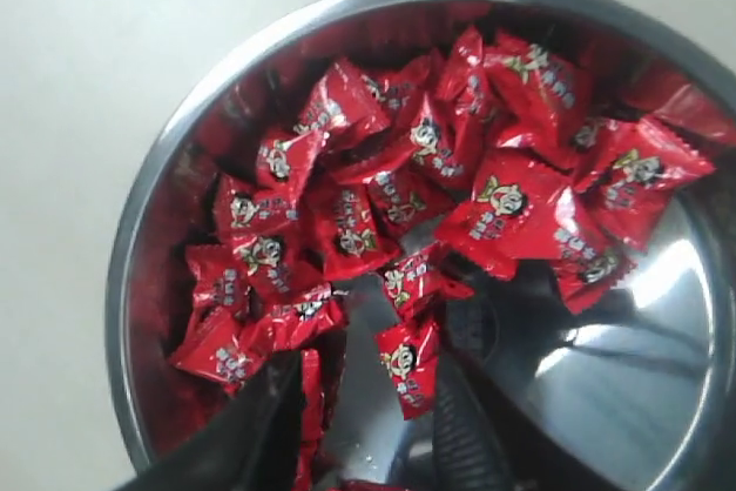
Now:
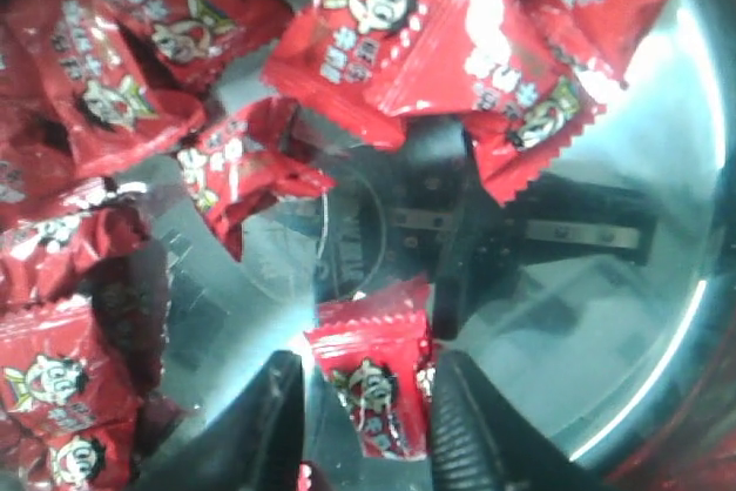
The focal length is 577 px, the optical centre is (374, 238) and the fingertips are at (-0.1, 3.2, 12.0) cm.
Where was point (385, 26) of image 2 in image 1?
[509, 212]
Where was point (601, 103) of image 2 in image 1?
[634, 263]
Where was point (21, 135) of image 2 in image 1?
[297, 254]
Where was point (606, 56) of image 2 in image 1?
[633, 237]
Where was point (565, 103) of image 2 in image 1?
[611, 260]
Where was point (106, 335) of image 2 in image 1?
[319, 379]
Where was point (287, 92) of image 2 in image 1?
[448, 242]
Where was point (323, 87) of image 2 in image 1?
[470, 241]
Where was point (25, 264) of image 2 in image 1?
[286, 326]
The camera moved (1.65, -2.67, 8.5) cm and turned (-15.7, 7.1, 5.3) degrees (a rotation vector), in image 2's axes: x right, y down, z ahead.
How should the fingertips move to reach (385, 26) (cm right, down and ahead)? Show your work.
Match in image 1: (509, 212)
Lens distortion: small
Without the rotation = (509, 212) rotated by (15.7, -7.1, -5.3) degrees = (430, 40)
Shift in x = 430 - 385 = 45 px
Pixels from centre = 430 - 374 = 56 px
Depth = (focal length × move right - pixels from centre × move ahead) / shift = (577 × 1.65 - 56 × 8.5) / 45 = (952.05 - 476) / 45 = 476.05 / 45 = 10.6 cm
Right of the camera = (x - centre x) × depth / focal length = (385 - 374) × 10.6 / 577 = 0.2 cm
Down from the camera = (y - centre y) × depth / focal length = (26 - 238) × 10.6 / 577 = -3.9 cm
From the fingertips = (right, down, depth) - fingertips = (0.2, -3.9, 10.6) - (-0.1, 3.2, 12.0) = (0.3, -7.1, -1.4) cm
Would the fingertips close on that exact spot? no
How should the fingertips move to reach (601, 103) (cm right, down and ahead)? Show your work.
Match in image 1: (634, 263)
Lens distortion: small
Without the rotation = (634, 263) rotated by (15.7, -7.1, -5.3) degrees = (552, 84)
Shift in x = 552 - 601 = -49 px
Pixels from centre = 552 - 374 = 178 px
Depth = (focal length × move right - pixels from centre × move ahead) / shift = (577 × 1.65 - 178 × 8.5) / (-49) = (952.05 - 1513) / (-49) = -560.95 / (-49) = 11.4 cm
Right of the camera = (x - centre x) × depth / focal length = (601 - 374) × 11.4 / 577 = 4.5 cm
Down from the camera = (y - centre y) × depth / focal length = (103 - 238) × 11.4 / 577 = -2.7 cm
From the fingertips = (right, down, depth) - fingertips = (4.5, -2.7, 11.4) - (-0.1, 3.2, 12.0) = (4.6, -5.9, -0.6) cm
Would the fingertips close on that exact spot? no
